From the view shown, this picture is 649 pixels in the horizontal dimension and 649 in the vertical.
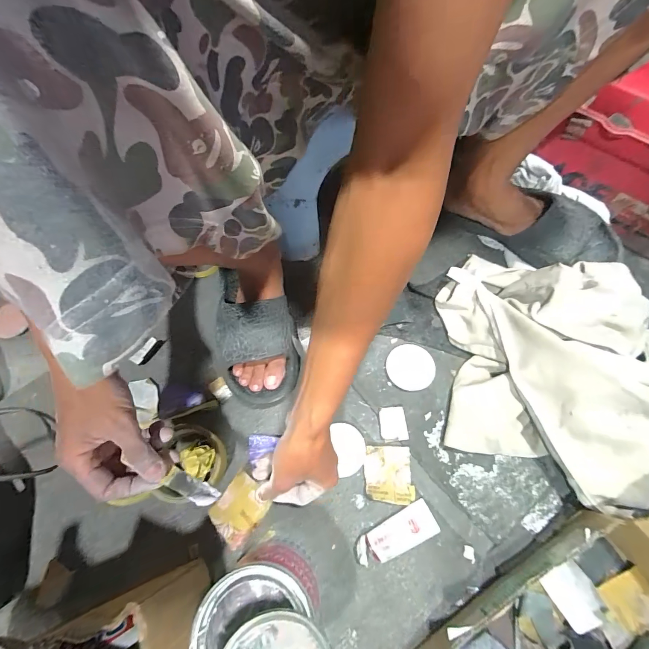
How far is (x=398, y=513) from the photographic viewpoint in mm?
412

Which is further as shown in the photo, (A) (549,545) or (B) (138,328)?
(A) (549,545)

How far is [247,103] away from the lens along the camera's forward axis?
0.239m

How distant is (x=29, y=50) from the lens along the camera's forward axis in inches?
4.03

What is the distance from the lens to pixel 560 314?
41.5 centimetres

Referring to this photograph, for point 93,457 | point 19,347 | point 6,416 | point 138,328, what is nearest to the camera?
point 138,328

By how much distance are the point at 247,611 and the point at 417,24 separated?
1.678ft

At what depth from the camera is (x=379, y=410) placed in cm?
46.4

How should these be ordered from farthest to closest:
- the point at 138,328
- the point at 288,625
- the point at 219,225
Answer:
the point at 288,625, the point at 219,225, the point at 138,328

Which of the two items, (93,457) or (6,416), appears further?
(6,416)

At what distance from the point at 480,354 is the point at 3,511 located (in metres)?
0.674

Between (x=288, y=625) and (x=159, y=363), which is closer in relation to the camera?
(x=288, y=625)

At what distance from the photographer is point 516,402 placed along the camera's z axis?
43.6 centimetres

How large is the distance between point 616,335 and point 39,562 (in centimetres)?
75.7

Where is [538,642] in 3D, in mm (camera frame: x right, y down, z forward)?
(210, 313, 331)

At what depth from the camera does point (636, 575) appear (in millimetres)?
362

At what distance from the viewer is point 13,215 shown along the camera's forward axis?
3.81 inches

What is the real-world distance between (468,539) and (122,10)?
1.745ft

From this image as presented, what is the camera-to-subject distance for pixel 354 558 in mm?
407

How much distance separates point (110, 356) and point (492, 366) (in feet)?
1.516

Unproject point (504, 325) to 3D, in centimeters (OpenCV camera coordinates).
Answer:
(24.3, 0.1, 45.5)

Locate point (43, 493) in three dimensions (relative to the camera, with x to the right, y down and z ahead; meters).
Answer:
(-0.374, 0.225, 0.447)
